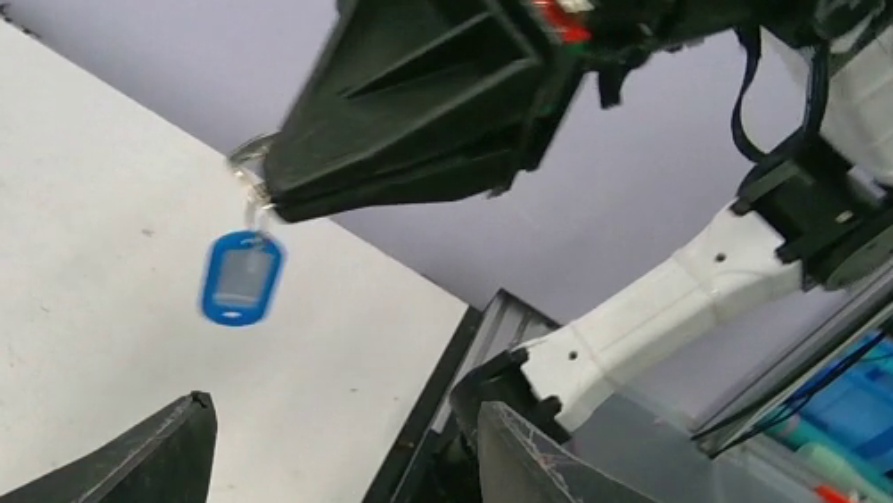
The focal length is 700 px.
(1) width of the blue tag located at (245, 263)? (Unit: inches) Number only.
Solution: 0.7
